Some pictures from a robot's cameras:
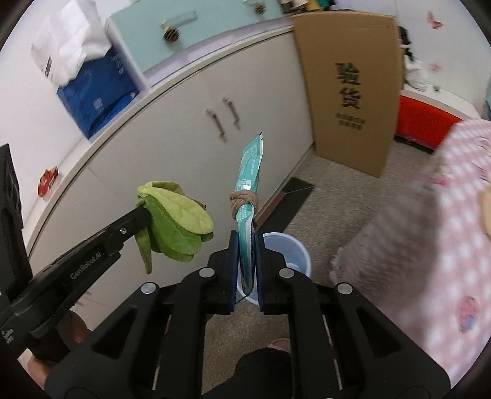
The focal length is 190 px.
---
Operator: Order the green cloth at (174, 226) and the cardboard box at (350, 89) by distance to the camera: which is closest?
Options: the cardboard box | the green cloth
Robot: the green cloth
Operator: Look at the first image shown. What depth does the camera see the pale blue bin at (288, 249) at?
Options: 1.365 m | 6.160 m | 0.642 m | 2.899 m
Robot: 0.642 m
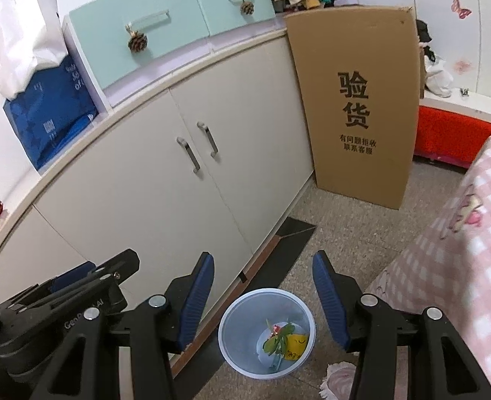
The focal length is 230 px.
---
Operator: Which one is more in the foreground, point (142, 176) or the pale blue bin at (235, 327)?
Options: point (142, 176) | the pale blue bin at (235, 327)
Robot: point (142, 176)
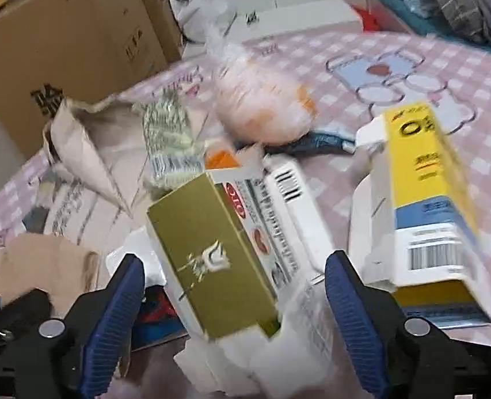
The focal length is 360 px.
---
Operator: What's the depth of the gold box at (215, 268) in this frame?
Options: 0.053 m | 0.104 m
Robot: 0.104 m
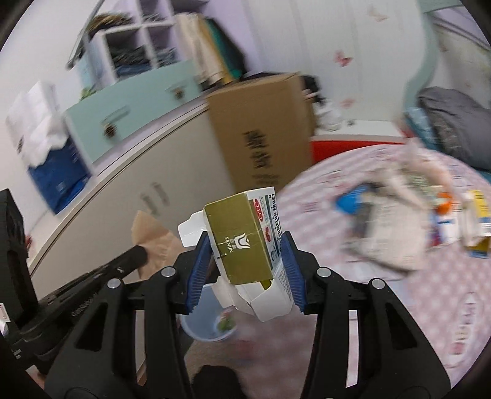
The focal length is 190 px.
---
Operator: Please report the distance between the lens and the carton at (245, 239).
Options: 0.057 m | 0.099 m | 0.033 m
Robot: 0.099 m
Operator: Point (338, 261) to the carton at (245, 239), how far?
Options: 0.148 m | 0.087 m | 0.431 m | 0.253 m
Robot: 0.148 m
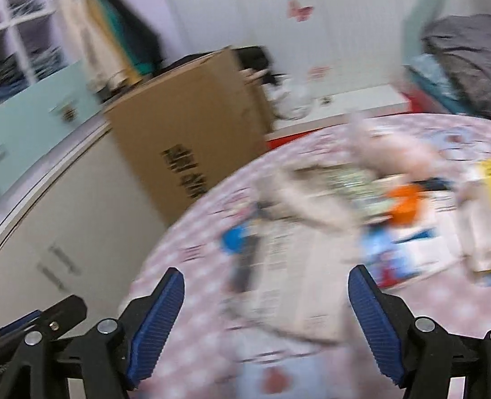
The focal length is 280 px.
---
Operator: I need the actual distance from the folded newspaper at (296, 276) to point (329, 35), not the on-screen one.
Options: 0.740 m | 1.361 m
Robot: 1.361 m
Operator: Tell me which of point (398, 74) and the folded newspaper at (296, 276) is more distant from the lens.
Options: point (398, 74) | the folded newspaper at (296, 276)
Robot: point (398, 74)
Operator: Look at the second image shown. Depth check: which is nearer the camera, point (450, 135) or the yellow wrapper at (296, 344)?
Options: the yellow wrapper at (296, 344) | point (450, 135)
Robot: the yellow wrapper at (296, 344)
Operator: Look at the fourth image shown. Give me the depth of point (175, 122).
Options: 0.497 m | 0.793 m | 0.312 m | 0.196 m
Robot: 0.793 m
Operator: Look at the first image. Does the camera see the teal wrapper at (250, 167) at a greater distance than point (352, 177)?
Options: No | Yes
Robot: No
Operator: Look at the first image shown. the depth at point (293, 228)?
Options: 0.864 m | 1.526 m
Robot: 0.864 m
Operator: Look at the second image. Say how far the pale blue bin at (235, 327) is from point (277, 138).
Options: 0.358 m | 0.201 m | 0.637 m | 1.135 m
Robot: 0.637 m
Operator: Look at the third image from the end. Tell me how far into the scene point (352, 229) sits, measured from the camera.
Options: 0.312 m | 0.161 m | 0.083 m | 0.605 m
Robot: 0.161 m
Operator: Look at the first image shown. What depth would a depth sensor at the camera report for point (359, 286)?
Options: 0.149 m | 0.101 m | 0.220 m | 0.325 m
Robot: 0.325 m
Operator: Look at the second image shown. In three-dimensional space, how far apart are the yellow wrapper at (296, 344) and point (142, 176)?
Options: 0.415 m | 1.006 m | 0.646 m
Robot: 0.646 m
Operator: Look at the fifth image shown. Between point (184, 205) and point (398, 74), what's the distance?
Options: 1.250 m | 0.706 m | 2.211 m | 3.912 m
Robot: 1.250 m
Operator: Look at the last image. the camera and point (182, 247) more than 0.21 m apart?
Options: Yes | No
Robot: Yes
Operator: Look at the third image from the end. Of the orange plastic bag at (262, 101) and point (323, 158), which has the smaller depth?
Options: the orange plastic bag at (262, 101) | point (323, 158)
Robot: the orange plastic bag at (262, 101)
